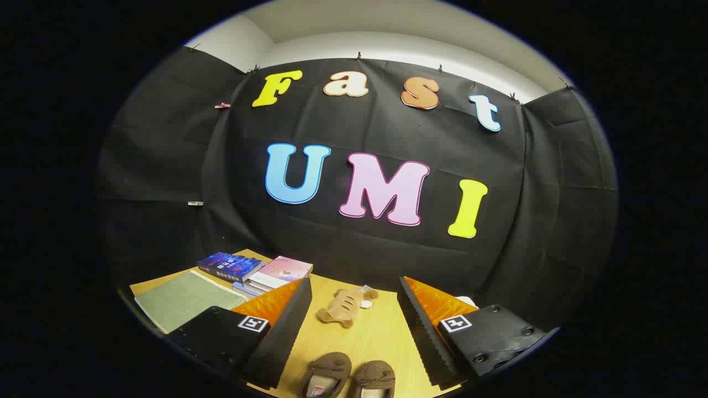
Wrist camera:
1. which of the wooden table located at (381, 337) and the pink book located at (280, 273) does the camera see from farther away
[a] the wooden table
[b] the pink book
[b] the pink book
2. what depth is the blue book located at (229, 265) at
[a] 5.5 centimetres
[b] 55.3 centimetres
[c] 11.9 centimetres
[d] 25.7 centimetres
[b] 55.3 centimetres
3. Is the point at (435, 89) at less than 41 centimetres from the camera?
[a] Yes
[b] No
[b] No
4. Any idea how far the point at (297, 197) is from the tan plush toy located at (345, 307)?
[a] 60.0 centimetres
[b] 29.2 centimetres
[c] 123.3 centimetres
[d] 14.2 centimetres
[a] 60.0 centimetres
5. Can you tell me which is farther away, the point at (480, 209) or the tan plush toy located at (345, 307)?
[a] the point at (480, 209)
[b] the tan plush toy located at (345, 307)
[a] the point at (480, 209)
